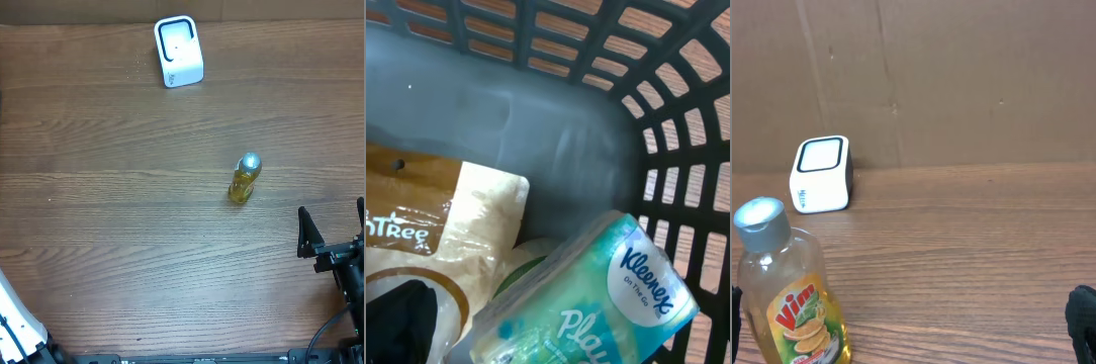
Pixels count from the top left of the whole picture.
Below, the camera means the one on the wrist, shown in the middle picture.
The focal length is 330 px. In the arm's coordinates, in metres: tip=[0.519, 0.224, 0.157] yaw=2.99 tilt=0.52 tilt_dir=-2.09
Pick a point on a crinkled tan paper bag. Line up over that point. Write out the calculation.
Crinkled tan paper bag: at (372, 223)
Spot straight below the gripper: (569, 292)
Error right in the picture ~ -0.092 m
Error up in the picture ~ 0.013 m
Picture right, in the arm's axes = (cos(yaw), sin(yaw)) = (cos(2.99), sin(2.99)) = (-0.989, 0.151)
Picture up, in the arm's axes = (-sin(yaw), cos(yaw)) = (-0.151, -0.989)
Move = error right * picture right + error up * picture up = -0.092 * (-0.989, 0.151) + 0.013 * (-0.151, -0.989) = (0.089, -0.027) m
New position = tip + move = (0.519, 0.224) + (0.089, -0.027) = (0.608, 0.197) m
Distance to move = sqrt(0.089**2 + (-0.027)**2) = 0.093 m
Lined up already (within 0.02 m)? 0.093 >= 0.02, so no
